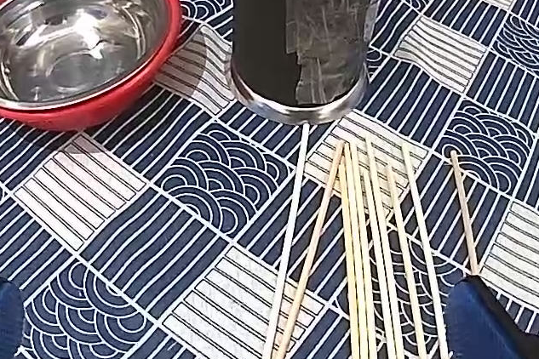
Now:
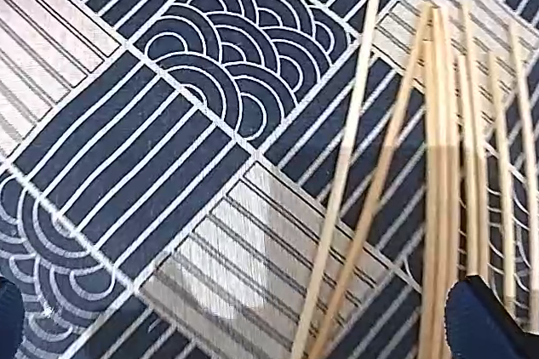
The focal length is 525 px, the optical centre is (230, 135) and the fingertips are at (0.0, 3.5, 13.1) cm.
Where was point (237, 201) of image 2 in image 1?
[221, 270]
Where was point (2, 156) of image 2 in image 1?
[72, 250]
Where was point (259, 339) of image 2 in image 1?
[240, 353]
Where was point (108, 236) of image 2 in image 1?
[141, 294]
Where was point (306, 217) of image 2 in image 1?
[265, 277]
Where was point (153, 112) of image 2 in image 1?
[167, 221]
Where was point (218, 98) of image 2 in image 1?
[207, 211]
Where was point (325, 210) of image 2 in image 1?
[278, 272]
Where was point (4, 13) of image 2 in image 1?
[70, 166]
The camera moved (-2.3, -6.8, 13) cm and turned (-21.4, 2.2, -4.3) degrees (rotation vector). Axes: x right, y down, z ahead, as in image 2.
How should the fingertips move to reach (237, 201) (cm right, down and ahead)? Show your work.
In image 1: (221, 270)
Lens distortion: small
Corrected for the turn = (221, 270) rotated by (21.4, -2.2, 4.3) degrees = (199, 69)
Shift in y = 69 − 201 = -132 px
Pixels from centre = 69 − 135 = -66 px
Depth = (focal length × move down − pixels from centre × move ahead) / shift = (525 × (-6.8) − (-66) × 13) / (-132) = (-3570 − (-858)) / (-132) = -2712 / (-132) = 20.5 cm
Right of the camera = (x − centre x) × depth / focal length = (237 − 230) × 20.5 / 525 = 0.3 cm
Down from the camera = (y − centre y) × depth / focal length = (201 − 135) × 20.5 / 525 = 2.6 cm
Offset = (right, down, depth) − fingertips = (0.3, 2.6, 20.5) − (0.0, 3.5, 13.1) = (0.3, -0.9, 7.4) cm
Would closing now pinch that exact spot? no
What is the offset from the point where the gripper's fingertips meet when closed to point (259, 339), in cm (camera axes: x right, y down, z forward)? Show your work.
In image 1: (240, 353)
Lens distortion: significant, but it mostly cancels in the depth
Corrected for the turn = (240, 353) rotated by (21.4, -2.2, 4.3) degrees = (212, 145)
Shift in y = 145 − 339 = -194 px
Pixels from centre = 145 − 135 = 10 px
Depth = (focal length × move down − pixels from centre × move ahead) / shift = (525 × (-6.8) − 10 × 13) / (-194) = (-3570 − 130) / (-194) = -3700 / (-194) = 19.1 cm
Right of the camera ≈ 1.1 cm
Down from the camera ≈ 7.8 cm
Offset = (right, down, depth) − fingertips = (1.1, 7.8, 19.1) − (0.0, 3.5, 13.1) = (1.1, 4.3, 6.0) cm
Would closing now pinch that exact spot? no
